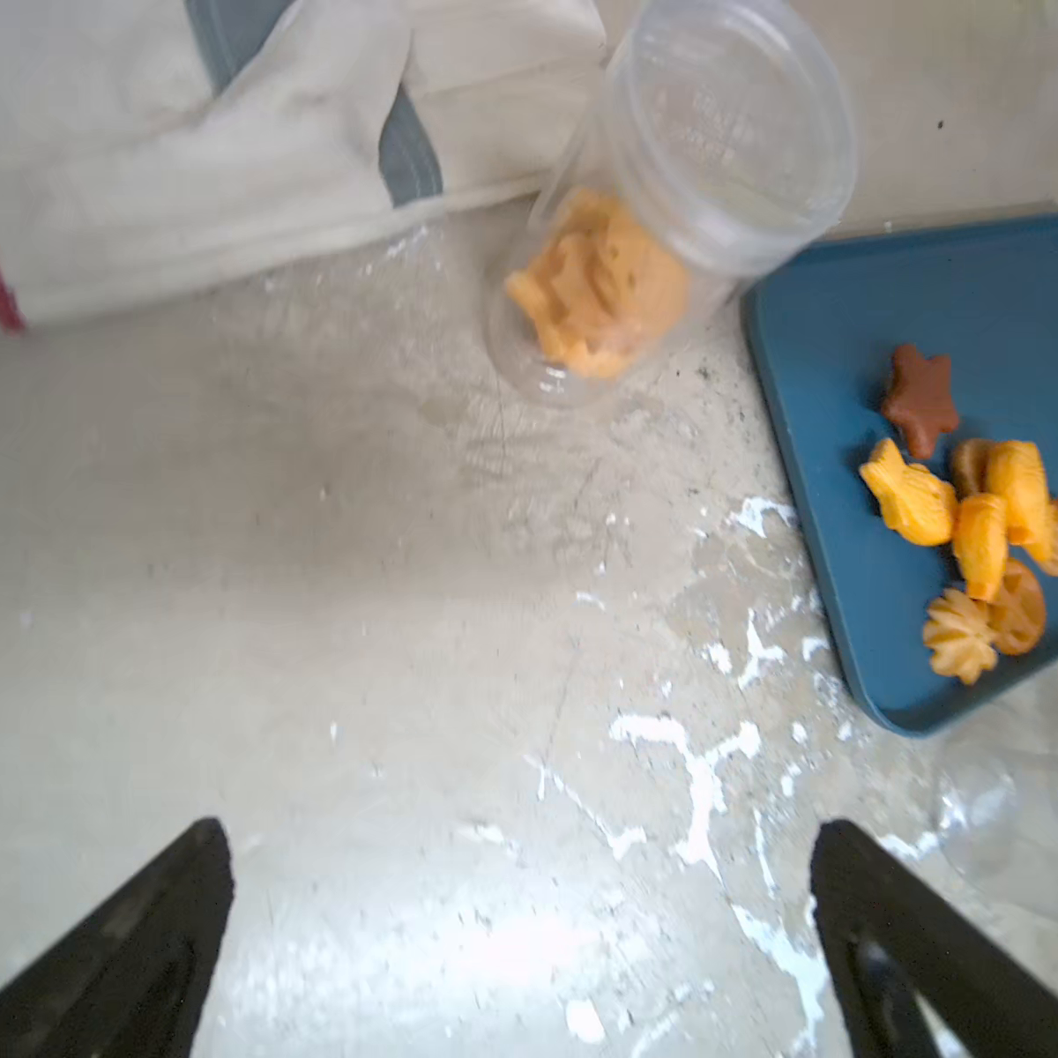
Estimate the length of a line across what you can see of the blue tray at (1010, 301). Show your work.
Actual size: about 22.4 cm
Edges: (920, 229), (1044, 666)
Size in pixels = sqrt((1044 - 920)^2 + (666 - 229)^2) = 454 px
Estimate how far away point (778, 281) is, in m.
0.287
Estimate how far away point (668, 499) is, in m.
0.256
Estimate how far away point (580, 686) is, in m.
0.232
